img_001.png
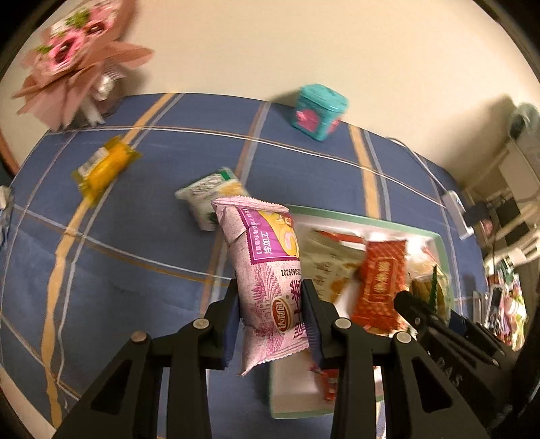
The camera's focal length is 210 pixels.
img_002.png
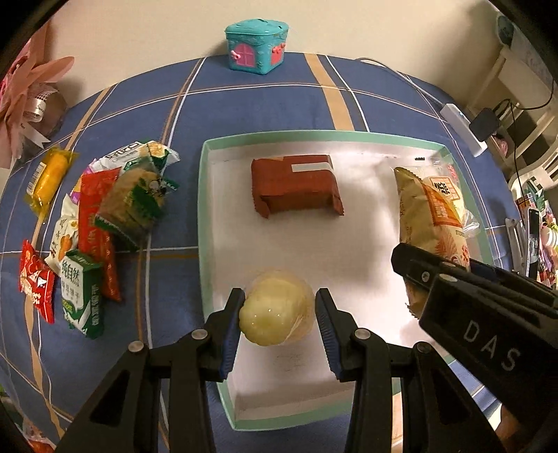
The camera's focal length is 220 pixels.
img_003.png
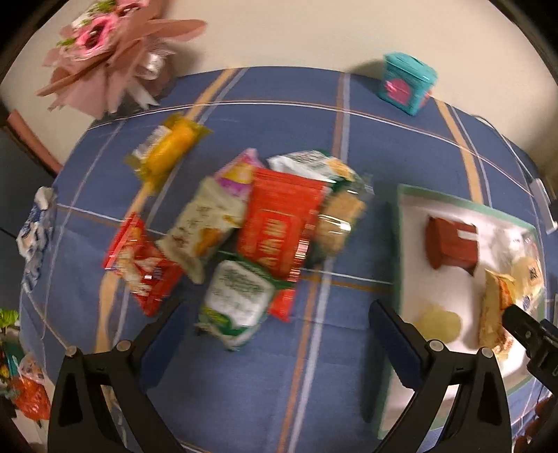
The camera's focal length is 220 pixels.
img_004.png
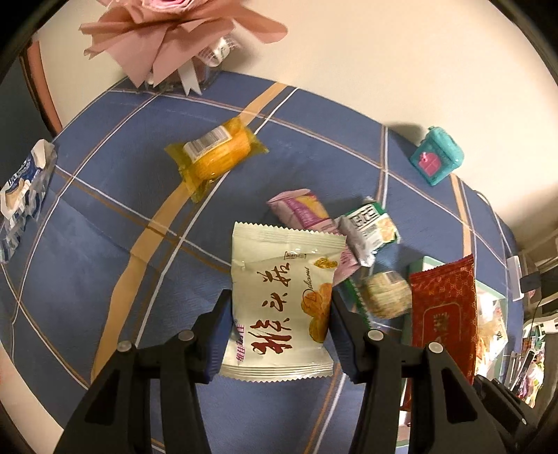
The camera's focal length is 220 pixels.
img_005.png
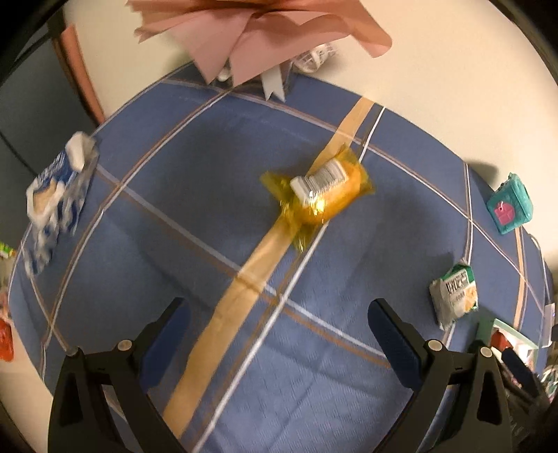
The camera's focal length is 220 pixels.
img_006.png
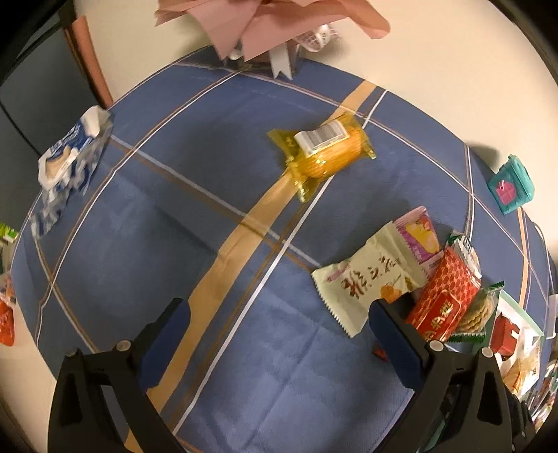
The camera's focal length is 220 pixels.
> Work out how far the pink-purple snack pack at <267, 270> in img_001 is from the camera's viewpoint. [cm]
Looks like 10.4 centimetres.
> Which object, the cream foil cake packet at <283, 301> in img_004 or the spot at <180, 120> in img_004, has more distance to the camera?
The farther one is the spot at <180, 120> in img_004.
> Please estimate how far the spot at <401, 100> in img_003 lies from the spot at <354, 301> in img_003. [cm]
Straight line: 30.8 centimetres.
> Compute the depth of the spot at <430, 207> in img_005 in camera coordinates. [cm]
Somewhere near 22.4 centimetres.
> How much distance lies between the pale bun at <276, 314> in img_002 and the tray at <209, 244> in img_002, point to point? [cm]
Close to 8.4 centimetres.
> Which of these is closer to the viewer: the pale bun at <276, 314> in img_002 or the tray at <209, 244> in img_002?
Should be the pale bun.
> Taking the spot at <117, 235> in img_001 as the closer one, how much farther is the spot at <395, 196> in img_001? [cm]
Roughly 11.1 centimetres.
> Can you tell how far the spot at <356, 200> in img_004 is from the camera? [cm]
It's 25.7 centimetres away.
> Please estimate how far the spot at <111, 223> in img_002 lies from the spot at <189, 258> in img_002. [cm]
roughly 7.1 centimetres
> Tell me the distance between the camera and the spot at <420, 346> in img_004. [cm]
11.6 centimetres from the camera.
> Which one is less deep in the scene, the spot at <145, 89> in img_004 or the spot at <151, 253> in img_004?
I'd say the spot at <151, 253> in img_004.
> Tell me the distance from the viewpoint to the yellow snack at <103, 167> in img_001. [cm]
Looks like 21.2 centimetres.
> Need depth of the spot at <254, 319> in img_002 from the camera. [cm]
I'd estimate 9.4 centimetres.
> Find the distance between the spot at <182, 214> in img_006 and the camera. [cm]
Roughly 18.9 centimetres from the viewpoint.
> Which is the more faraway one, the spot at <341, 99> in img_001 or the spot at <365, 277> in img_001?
It's the spot at <341, 99> in img_001.
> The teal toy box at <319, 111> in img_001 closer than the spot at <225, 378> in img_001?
no
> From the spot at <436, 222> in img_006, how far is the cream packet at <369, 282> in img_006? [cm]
It's about 13.1 centimetres.
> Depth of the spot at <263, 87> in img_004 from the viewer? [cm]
Roughly 33.9 centimetres.
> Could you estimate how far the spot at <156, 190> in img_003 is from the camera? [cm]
Maybe 23.0 centimetres.
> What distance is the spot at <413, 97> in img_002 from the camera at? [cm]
27.9 centimetres from the camera.
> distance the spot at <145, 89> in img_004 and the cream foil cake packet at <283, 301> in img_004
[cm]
I get 47.7 centimetres.
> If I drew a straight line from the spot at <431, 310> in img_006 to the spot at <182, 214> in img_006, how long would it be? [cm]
The distance is about 24.0 centimetres.
